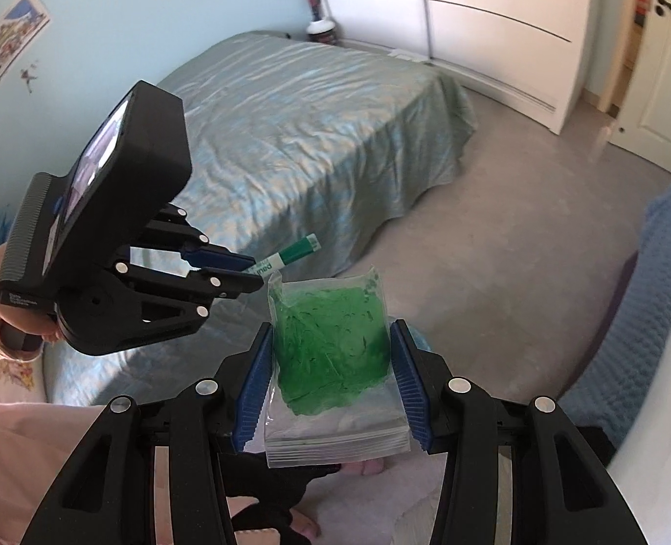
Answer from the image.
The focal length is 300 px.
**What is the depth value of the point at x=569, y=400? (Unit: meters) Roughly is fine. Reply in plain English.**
Seen from the camera, the point at x=569, y=400 lies at a depth of 0.48 m.

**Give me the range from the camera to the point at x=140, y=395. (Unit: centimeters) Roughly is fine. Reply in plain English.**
Measured from the camera, the point at x=140, y=395 is 68 cm away.

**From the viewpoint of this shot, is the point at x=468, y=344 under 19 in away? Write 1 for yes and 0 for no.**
0

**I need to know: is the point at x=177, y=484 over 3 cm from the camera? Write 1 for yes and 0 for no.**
1

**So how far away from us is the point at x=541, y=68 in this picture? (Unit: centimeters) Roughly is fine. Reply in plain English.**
From where the picture was taken, the point at x=541, y=68 is about 86 cm away.

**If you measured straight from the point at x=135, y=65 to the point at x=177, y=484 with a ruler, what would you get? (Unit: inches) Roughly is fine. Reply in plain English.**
The segment joining the point at x=135, y=65 and the point at x=177, y=484 has a length of 73 in.

